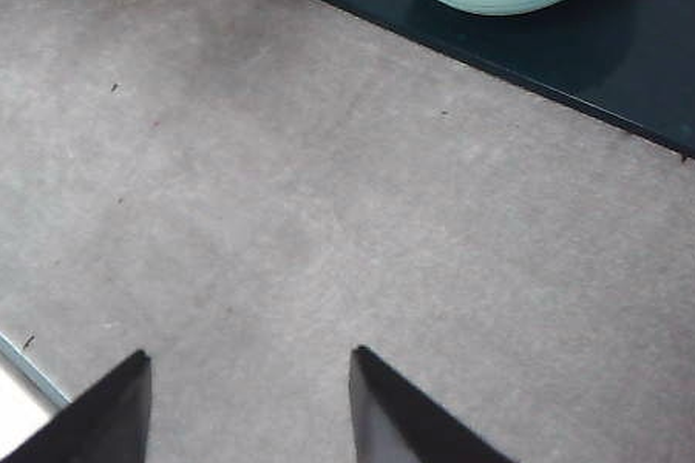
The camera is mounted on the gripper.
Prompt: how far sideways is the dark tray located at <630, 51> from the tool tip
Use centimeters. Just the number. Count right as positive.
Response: 17.5

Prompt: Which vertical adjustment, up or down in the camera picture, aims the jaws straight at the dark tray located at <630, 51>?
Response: up

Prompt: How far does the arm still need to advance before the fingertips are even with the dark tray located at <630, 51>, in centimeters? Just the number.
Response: 21.9

